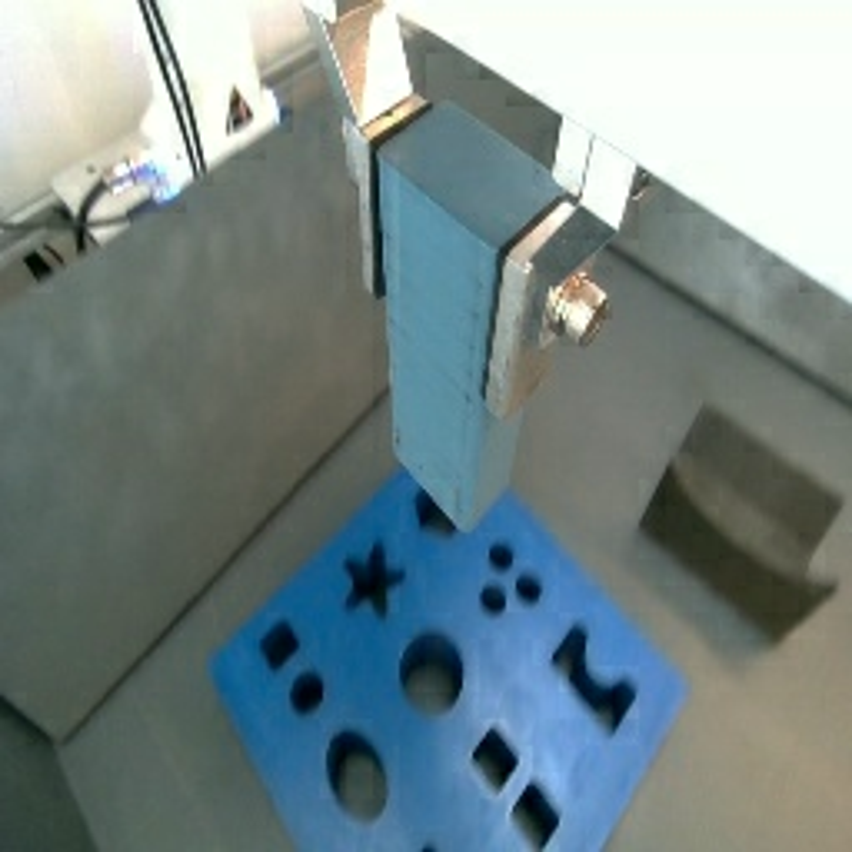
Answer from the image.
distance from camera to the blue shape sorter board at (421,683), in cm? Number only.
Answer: 38
